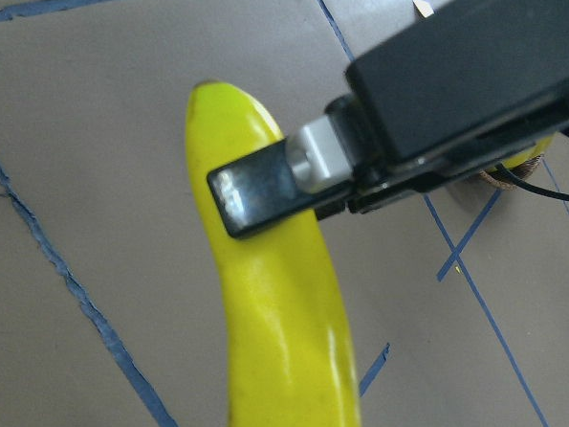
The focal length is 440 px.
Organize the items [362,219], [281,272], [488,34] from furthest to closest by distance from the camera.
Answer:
[362,219]
[281,272]
[488,34]

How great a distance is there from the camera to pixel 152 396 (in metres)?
0.289

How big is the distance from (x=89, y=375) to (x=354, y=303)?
9.56 inches

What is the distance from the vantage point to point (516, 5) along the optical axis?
3.51 inches

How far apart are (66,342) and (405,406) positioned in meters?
0.321

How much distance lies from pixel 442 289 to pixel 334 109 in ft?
1.501

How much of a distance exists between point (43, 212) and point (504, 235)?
60.2 cm

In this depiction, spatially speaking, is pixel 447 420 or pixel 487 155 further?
pixel 447 420

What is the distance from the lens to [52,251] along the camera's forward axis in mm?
274

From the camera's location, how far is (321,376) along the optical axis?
0.125m

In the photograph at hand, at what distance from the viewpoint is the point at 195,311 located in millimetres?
323

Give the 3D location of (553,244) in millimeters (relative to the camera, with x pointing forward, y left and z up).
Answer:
(749, -451, -52)

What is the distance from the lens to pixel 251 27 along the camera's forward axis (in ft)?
1.419

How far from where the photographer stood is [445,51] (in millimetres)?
93

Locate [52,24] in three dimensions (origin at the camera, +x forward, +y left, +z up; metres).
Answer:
(0.310, 0.163, 0.132)

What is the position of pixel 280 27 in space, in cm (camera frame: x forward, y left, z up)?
(45.9, 0.4, 19.2)

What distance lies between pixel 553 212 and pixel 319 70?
0.551 meters

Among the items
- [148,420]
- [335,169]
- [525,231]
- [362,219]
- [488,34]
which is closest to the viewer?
[488,34]

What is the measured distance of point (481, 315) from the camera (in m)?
0.559

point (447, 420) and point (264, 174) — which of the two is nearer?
point (264, 174)

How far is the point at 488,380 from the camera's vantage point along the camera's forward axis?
532 millimetres

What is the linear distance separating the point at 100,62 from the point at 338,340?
28.7 cm

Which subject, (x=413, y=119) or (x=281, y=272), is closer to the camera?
(x=413, y=119)
